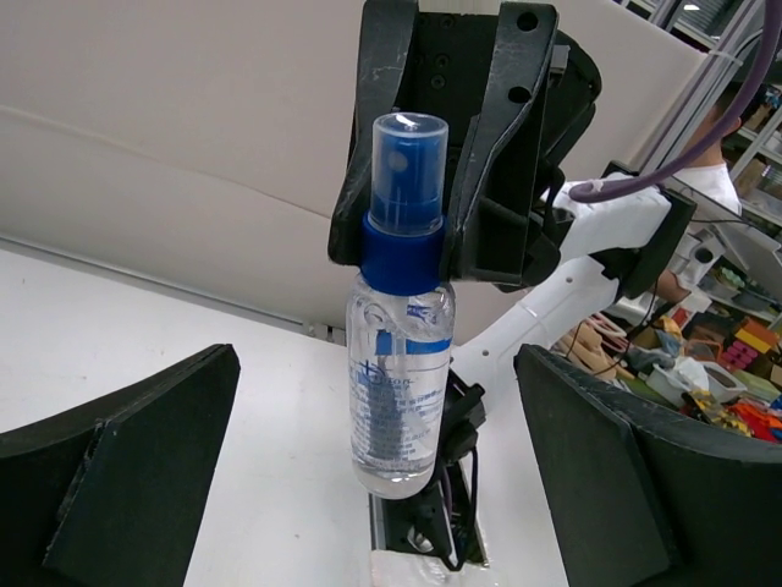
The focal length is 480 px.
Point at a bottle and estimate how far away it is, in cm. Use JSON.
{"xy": [400, 306], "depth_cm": 12.1}
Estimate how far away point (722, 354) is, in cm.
411.5
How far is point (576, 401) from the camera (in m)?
0.102
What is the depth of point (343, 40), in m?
0.591
